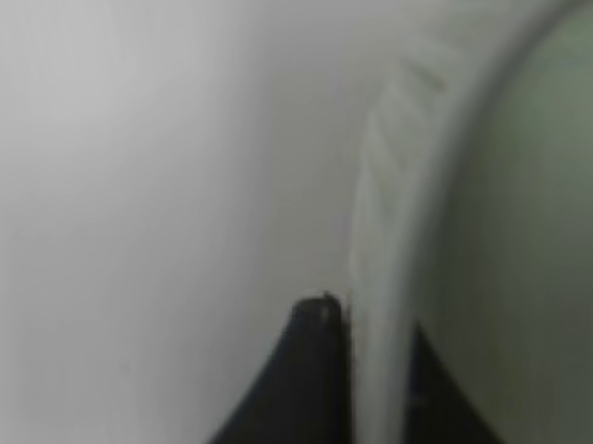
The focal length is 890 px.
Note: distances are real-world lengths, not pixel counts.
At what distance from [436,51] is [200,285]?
0.072 metres

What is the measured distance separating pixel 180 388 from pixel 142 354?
1.2cm

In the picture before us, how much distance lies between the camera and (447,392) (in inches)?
3.70

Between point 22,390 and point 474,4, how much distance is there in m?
0.129

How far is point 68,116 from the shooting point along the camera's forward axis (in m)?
0.187

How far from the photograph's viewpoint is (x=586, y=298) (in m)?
0.177

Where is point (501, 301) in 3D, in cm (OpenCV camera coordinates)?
(4.0, 1.6, 17.6)

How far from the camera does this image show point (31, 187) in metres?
0.191

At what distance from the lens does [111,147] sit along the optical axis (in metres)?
0.189

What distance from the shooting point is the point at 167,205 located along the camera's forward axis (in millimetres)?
193

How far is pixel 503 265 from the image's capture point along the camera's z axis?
0.175 meters

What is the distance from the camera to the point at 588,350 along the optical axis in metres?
0.179

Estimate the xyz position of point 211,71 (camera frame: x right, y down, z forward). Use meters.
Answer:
(-0.018, -0.032, 0.187)

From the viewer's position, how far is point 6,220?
0.192 m

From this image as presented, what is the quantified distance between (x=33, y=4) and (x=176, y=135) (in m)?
0.039

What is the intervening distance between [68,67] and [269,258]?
59 millimetres

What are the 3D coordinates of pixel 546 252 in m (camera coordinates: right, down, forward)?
(0.049, 0.006, 0.175)
